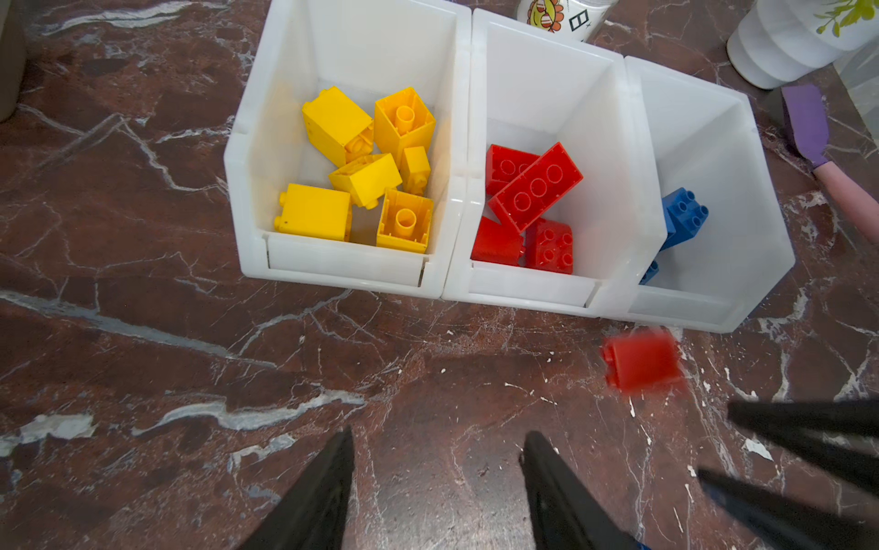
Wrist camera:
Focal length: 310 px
Is it the yellow brick located at column 316, row 214 or the smooth white plastic bin located at column 373, row 48 that is farther from the gripper's fingertips?
the smooth white plastic bin

Given that the smooth white plastic bin located at column 373, row 48 won't move, must the blue lego located at column 685, row 212 go left or right to reach it?
left

with the smooth white plastic bin located at column 373, row 48 as reference, is the blue lego located at column 685, row 212 up or down in the image
down

